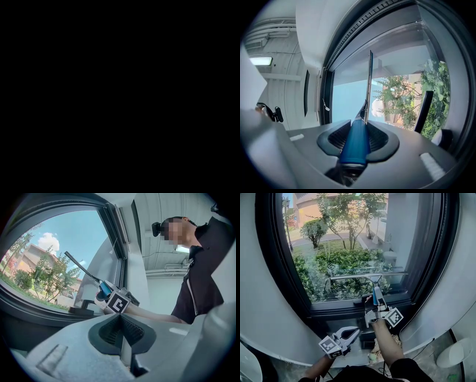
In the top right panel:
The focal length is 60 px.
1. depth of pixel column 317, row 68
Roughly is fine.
around 64 centimetres
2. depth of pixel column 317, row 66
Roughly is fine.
around 56 centimetres
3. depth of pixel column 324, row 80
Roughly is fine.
around 51 centimetres
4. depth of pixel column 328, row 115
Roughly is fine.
around 58 centimetres
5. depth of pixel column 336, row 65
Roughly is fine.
around 41 centimetres
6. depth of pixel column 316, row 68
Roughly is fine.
around 64 centimetres
